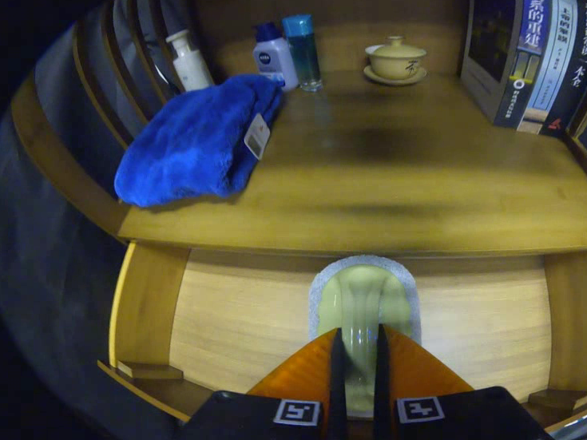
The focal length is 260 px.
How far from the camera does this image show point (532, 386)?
0.451ft

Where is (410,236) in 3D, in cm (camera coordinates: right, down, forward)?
(8.3, 1.4, 17.2)

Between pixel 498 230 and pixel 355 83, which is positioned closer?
pixel 498 230

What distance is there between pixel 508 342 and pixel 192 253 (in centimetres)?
44.1

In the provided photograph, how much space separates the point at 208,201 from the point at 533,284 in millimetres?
386

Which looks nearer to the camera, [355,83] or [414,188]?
[414,188]

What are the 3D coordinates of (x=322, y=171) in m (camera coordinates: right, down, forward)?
(0.025, -0.051, 0.233)

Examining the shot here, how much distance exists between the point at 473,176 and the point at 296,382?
0.22 m

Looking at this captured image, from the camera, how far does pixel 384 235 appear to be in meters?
0.18

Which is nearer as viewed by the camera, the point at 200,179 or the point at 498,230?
the point at 498,230

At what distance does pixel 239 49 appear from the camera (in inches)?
14.29

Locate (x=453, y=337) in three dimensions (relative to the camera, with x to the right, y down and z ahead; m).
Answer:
(0.163, 0.147, 0.215)

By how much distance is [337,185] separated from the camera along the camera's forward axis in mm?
218

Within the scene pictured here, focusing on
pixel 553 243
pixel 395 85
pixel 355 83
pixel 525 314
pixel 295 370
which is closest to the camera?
pixel 295 370

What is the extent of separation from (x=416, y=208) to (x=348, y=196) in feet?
0.18

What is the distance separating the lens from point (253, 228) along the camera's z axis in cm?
21.5

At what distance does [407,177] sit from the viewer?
204 millimetres

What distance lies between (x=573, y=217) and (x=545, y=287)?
0.447 ft

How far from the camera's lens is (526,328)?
0.18m

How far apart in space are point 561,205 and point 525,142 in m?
0.10

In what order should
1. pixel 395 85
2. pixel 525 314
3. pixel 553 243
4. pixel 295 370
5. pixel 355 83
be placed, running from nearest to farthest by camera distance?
pixel 295 370, pixel 553 243, pixel 525 314, pixel 395 85, pixel 355 83

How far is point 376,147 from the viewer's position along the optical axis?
0.773 ft

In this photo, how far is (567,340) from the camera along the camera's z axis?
0.416ft
